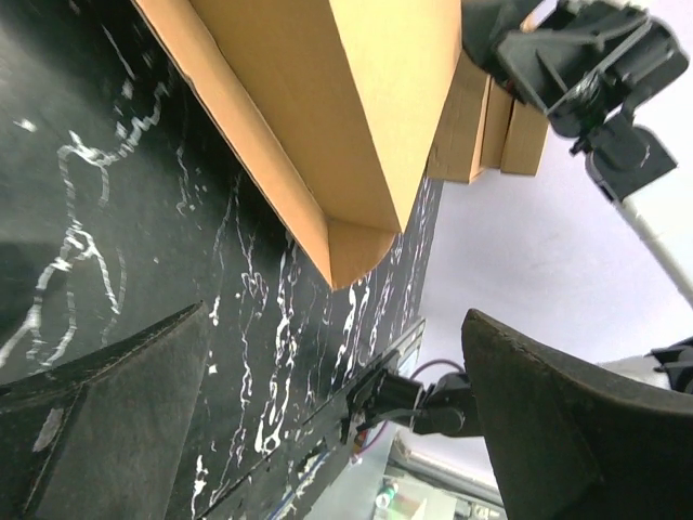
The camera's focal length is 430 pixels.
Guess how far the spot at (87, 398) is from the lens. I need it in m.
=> About 0.078 meters.
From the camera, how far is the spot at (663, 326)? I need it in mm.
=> About 690 millimeters.
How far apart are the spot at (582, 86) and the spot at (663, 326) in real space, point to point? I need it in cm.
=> About 51.8 centimeters.
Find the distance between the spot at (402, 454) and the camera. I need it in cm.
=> About 85.1 centimeters.
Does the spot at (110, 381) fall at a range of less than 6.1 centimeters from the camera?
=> Nope.
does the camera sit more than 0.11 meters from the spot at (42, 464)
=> Nope.
